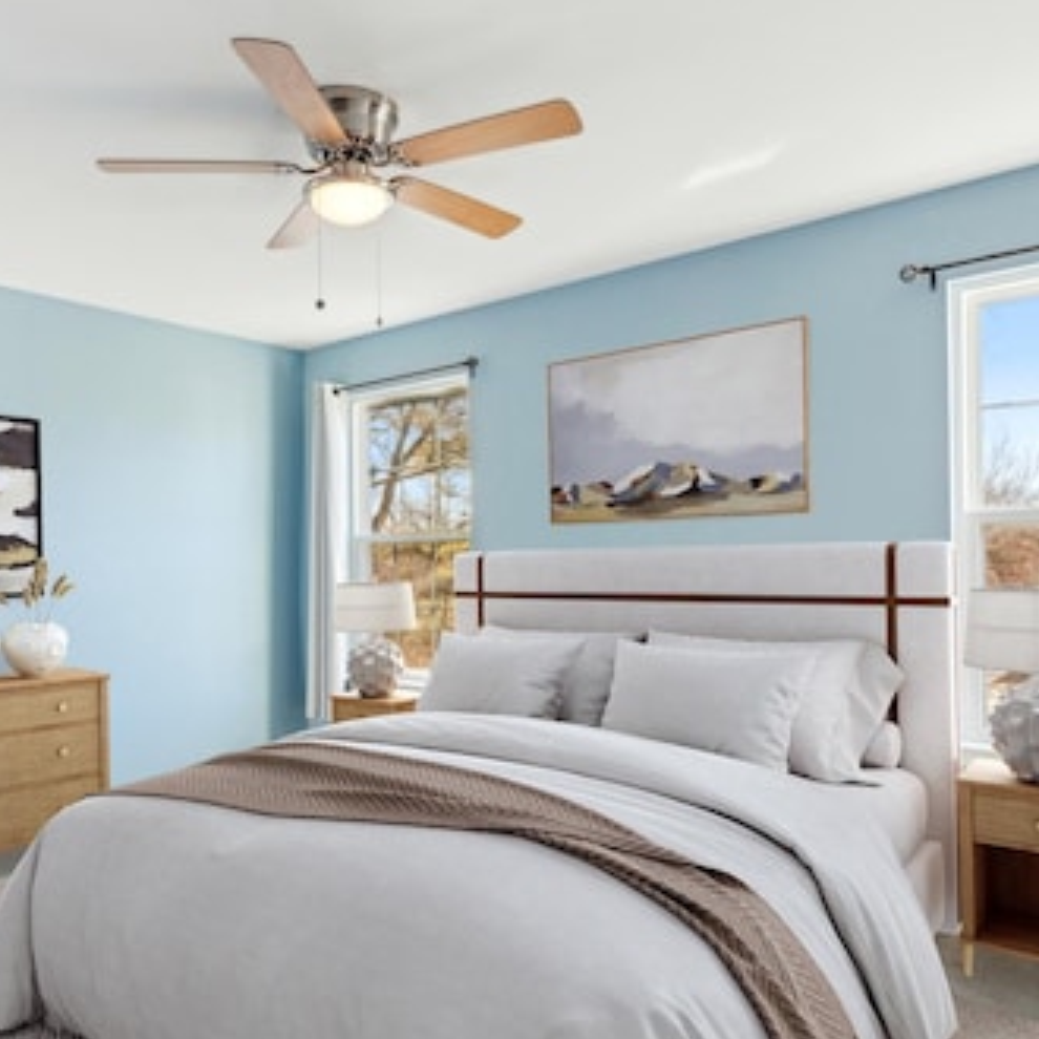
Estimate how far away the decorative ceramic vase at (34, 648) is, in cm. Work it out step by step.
Endpoints: (0, 648), (69, 648)
True size ≈ 28.9 cm
Apparent size = 69 - 0 = 69 px
Focal length ≈ 920 px
Distance = focal length * true size / apparent size = 920 * 28.9 / 69 = 385.3 cm
